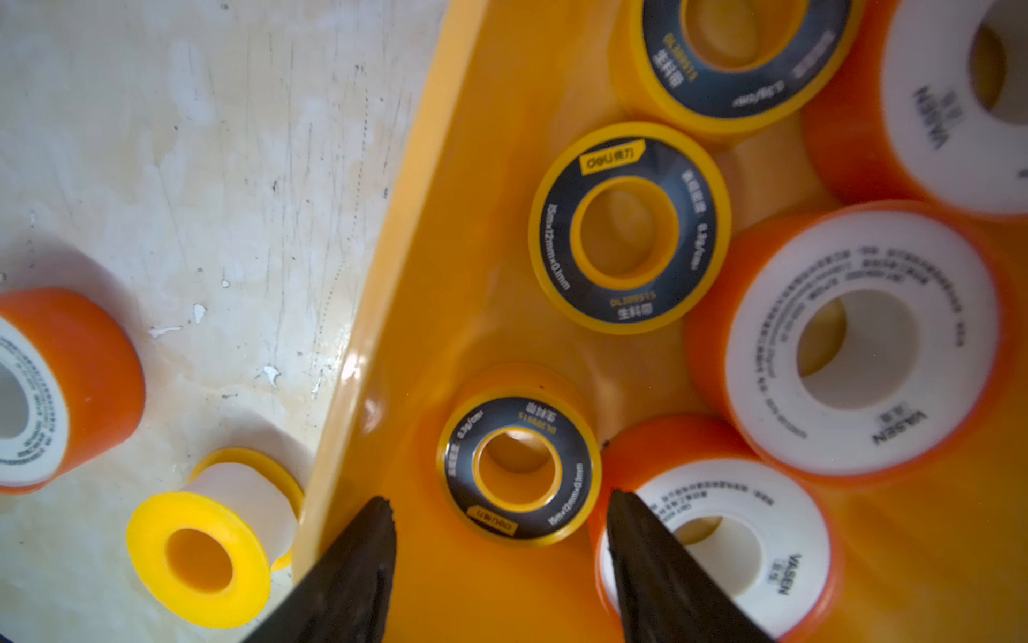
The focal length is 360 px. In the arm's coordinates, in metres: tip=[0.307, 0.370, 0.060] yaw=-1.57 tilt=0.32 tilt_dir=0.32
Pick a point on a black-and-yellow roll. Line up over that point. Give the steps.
Black-and-yellow roll: at (519, 451)
Where the gripper would land: (515, 437)
Offset right in the image ≈ 0.001 m
Offset up in the image ≈ -0.005 m
Image right, in the arm's axes = (cos(yaw), sin(yaw)) = (cos(-1.57), sin(-1.57)) = (0.001, -1.000)
Image up, in the arm's axes = (-sin(yaw), cos(yaw)) = (1.000, 0.001)
Move = offset right × image right + offset up × image up = 0.001 × (0.001, -1.000) + (-0.005) × (1.000, 0.001) = (-0.005, -0.001) m
Target = tip + move = (0.307, 0.370) + (-0.005, -0.001) = (0.302, 0.369) m
Distance to move = √((-0.005)² + (-0.001)²) = 0.005 m
Lined up to begin with (within 0.02 m)? 0.005 < 0.02, so yes
